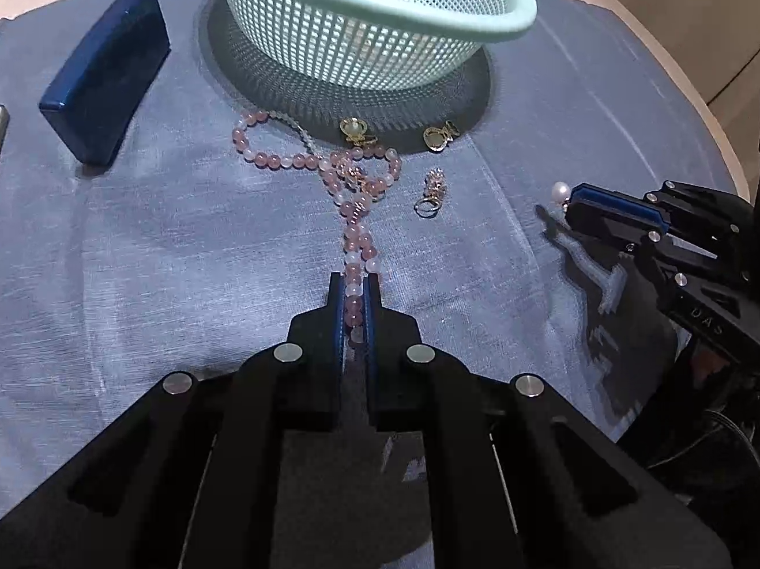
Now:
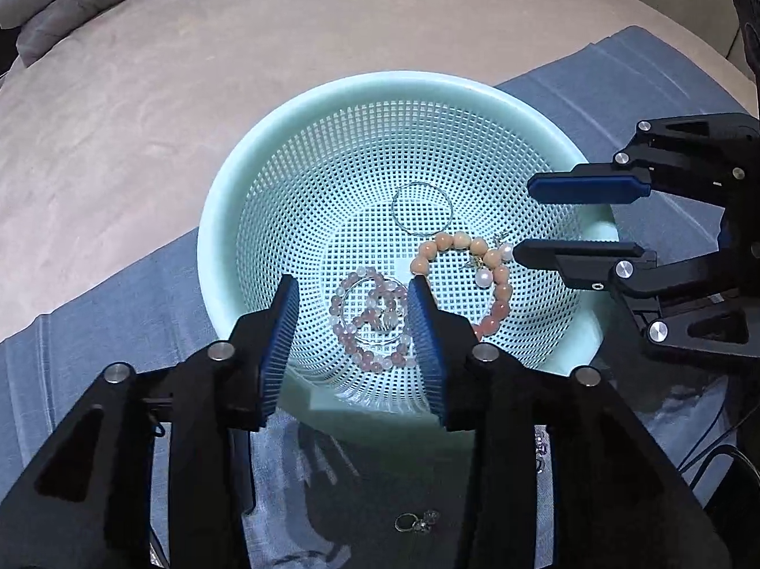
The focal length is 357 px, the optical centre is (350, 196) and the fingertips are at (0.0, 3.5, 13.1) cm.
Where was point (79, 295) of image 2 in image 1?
[50, 3]
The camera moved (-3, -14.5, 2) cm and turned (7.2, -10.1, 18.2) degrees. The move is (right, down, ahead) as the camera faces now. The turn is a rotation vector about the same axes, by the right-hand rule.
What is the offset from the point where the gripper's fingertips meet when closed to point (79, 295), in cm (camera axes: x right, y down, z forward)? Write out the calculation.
Match in image 1: (50, 3)
Lens distortion: too large to triangulate
Depth by eye ≈ 23.5 cm
Right of the camera ≈ -23.7 cm
Down from the camera ≈ 8.6 cm
Offset = (right, down, depth) - fingertips = (-23.7, 8.6, 23.5) - (0.0, 3.5, 13.1) = (-23.7, 5.1, 10.4) cm
Between the fingers? no
